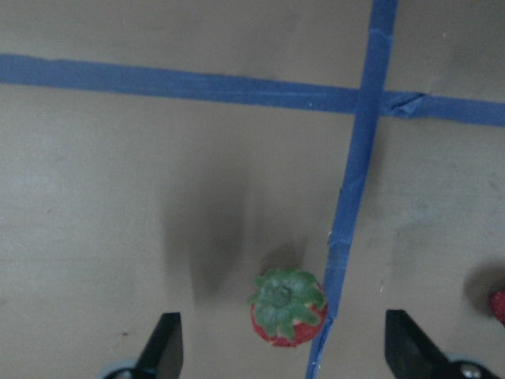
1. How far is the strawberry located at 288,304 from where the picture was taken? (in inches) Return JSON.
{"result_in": 5.6}
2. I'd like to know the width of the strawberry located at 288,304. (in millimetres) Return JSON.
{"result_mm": 31}
